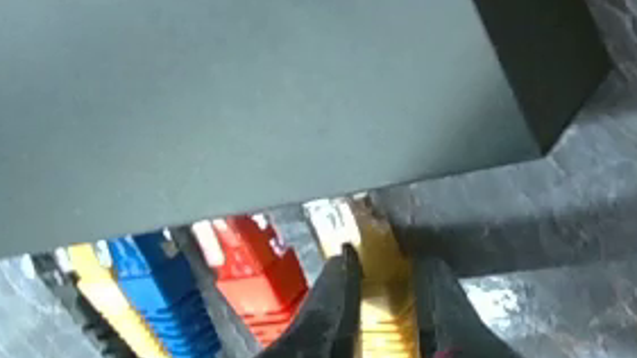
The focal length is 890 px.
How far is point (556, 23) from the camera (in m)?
0.108
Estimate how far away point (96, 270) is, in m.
0.179
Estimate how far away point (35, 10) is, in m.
0.132
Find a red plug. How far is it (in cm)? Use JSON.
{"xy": [255, 266], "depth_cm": 15.1}
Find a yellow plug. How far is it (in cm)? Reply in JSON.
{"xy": [345, 220], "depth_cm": 15.1}
